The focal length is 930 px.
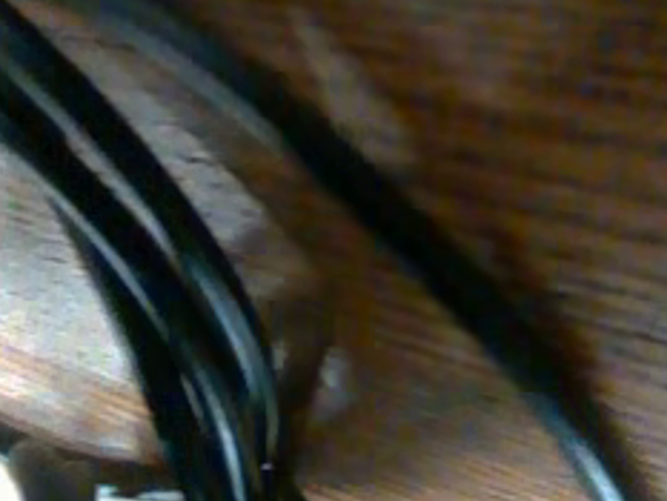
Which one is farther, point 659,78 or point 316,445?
point 316,445

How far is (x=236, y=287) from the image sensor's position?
0.074m

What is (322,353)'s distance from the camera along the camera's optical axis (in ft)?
0.258

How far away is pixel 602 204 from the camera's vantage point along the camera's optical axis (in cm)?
5.7

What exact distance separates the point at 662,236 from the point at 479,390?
21 mm

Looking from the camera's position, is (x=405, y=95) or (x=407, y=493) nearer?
(x=405, y=95)

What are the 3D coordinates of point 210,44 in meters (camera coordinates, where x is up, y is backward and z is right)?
(0.014, -0.061, -0.008)

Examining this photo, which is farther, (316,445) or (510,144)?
(316,445)

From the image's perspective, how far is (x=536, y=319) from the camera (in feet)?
0.215

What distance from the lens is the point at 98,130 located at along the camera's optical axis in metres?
0.067

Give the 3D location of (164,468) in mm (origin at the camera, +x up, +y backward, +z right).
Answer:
(-25, -107, -20)

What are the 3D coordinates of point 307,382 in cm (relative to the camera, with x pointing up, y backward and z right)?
(-1.1, -8.2, -0.3)

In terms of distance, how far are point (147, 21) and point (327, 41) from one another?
0.013 metres

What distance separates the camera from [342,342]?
77 mm

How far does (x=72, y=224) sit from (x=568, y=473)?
4.3 centimetres

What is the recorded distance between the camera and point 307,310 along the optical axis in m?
0.076

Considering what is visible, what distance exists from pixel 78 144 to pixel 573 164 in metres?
0.039

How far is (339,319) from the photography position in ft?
0.246

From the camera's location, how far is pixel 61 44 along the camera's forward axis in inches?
2.68

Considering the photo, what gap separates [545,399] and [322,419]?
2.4 centimetres
